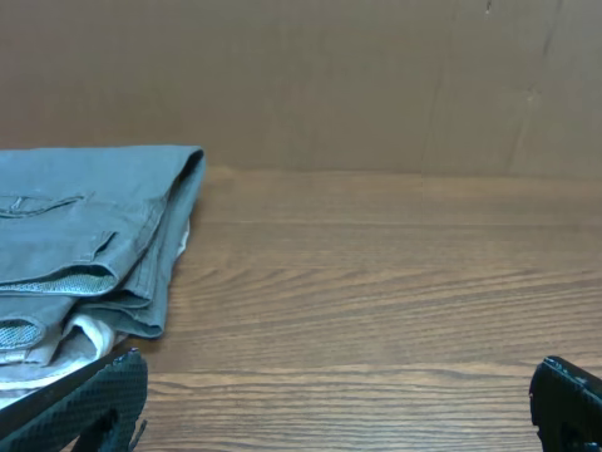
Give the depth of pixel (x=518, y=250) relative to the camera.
44.4 cm
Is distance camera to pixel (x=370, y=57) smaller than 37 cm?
no
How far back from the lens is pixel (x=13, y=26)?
50.8 cm
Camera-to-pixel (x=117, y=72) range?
53.8 cm
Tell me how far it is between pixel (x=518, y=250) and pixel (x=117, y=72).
53.7 cm
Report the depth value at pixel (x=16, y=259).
27.8 cm
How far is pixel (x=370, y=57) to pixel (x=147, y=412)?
46.7 cm
